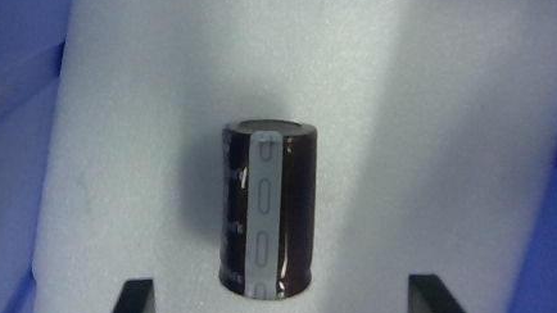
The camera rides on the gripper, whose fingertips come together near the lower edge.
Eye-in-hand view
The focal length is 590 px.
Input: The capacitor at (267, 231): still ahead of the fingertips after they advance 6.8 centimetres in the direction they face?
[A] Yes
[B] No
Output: [B] No
